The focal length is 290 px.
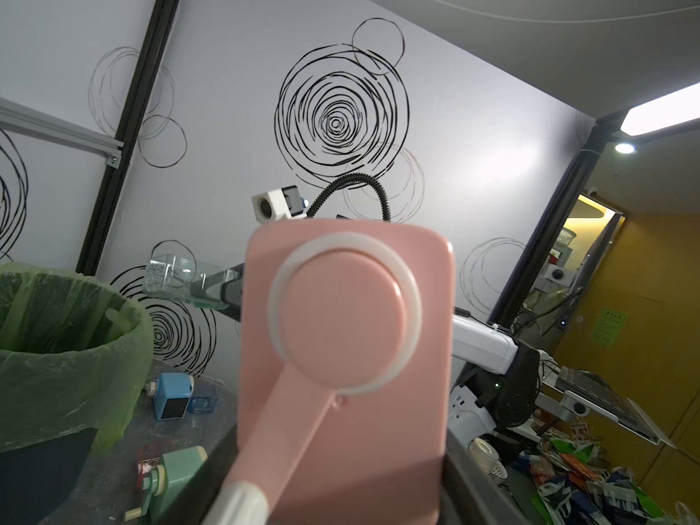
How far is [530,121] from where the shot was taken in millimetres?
728

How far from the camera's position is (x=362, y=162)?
72.3 centimetres

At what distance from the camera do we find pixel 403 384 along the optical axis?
0.243 feet

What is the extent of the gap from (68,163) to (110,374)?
51.0 cm

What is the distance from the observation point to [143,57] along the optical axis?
65.1 cm

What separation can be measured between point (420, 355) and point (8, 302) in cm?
53.9

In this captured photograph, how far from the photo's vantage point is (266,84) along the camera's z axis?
2.269 feet

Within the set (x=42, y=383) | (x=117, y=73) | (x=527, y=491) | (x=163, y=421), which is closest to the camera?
(x=42, y=383)

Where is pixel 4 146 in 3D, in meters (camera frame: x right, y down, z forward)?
(-0.579, -0.182, 0.463)

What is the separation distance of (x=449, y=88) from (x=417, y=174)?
0.649 feet

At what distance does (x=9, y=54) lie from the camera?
425 mm

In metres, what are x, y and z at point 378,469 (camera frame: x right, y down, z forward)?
(0.007, 0.050, 0.075)

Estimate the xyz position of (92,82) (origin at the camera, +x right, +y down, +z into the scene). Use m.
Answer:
(-0.519, -0.340, 0.567)

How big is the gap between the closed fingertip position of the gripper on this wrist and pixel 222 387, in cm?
73.7

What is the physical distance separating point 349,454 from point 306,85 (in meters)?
0.768

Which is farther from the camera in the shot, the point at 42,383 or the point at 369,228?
the point at 42,383

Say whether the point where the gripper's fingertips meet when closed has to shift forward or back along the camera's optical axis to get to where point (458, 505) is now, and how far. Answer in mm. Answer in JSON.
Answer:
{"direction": "back", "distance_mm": 24}

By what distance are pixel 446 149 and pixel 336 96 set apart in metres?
0.292

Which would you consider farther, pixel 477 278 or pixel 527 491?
pixel 527 491

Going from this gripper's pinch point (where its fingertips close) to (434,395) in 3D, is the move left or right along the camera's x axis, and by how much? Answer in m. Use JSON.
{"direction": "right", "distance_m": 0.026}

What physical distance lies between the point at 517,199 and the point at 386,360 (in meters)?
0.812

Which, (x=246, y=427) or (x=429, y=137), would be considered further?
(x=429, y=137)

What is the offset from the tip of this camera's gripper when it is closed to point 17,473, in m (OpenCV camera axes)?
(-0.346, 0.157, 0.193)

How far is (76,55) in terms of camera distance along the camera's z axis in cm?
51.8

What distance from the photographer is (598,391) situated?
66.5 centimetres

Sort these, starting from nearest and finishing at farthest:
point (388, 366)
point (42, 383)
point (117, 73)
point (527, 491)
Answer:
point (388, 366)
point (42, 383)
point (117, 73)
point (527, 491)

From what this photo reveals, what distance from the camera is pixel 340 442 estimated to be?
0.242 feet
